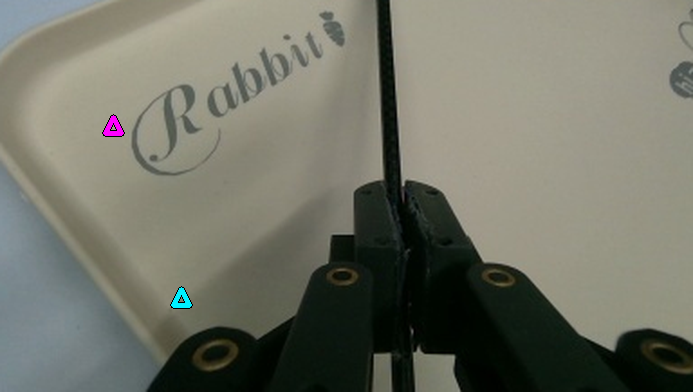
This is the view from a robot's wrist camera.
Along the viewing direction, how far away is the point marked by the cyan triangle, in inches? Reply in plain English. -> Approximately 5.0 inches.
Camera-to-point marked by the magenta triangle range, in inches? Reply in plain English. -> About 5.7 inches from the camera.
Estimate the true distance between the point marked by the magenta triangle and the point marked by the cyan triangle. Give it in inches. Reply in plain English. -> That's roughly 2.7 inches.
